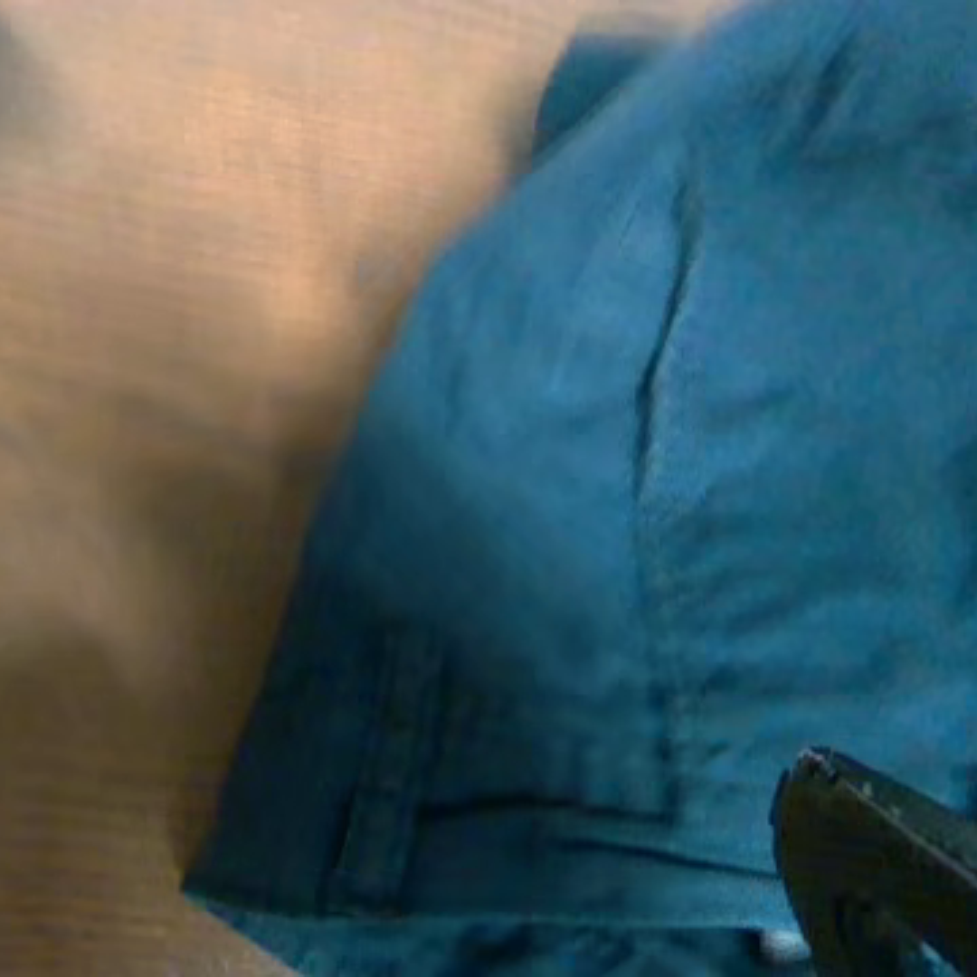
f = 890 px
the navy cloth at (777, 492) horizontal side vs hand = right
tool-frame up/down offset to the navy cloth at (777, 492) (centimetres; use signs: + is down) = 4.3
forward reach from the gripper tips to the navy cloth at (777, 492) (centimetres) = 16.2
